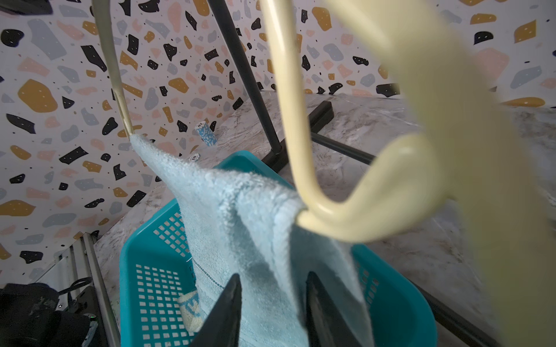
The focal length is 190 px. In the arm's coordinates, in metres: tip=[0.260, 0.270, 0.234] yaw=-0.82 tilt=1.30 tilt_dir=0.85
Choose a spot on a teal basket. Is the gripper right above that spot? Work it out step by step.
Teal basket: pixel (157, 276)
Spot straight below the gripper: (275, 283)
Gap right in the picture ≈ -0.256 m
Gap up in the picture ≈ 0.086 m
Picture right, in the arm's axes = (cos(yaw), sin(yaw)) = (cos(-0.82), sin(-0.82)) = (0.682, -0.731)
Picture up, in the arm's axes = (-sin(yaw), cos(yaw)) = (0.731, 0.682)
Move = gap right * picture right + gap up * picture up = -0.256 * (0.682, -0.731) + 0.086 * (0.731, 0.682) = (-0.112, 0.246) m
New position = tip + move = (0.260, 0.270) + (-0.112, 0.246) = (0.148, 0.516) m
Length of the move = sqrt((-0.112)^2 + 0.246^2) = 0.270 m
Lined up (within 0.02 m)? 0.270 >= 0.02, so no
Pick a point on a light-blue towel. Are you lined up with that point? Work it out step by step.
Light-blue towel: pixel (238, 208)
Spot straight below the gripper: (275, 283)
Gap right in the picture ≈ -0.004 m
Gap up in the picture ≈ 0.016 m
Picture right, in the arm's axes = (cos(yaw), sin(yaw)) = (cos(-0.82), sin(-0.82)) = (0.682, -0.731)
Picture up, in the arm's axes = (-sin(yaw), cos(yaw)) = (0.731, 0.682)
Move = gap right * picture right + gap up * picture up = -0.004 * (0.682, -0.731) + 0.016 * (0.731, 0.682) = (0.009, 0.014) m
New position = tip + move = (0.260, 0.270) + (0.009, 0.014) = (0.269, 0.284) m
Length of the move = sqrt(0.009^2 + 0.014^2) = 0.017 m
Lined up (within 0.02 m)? 0.017 < 0.02, so yes
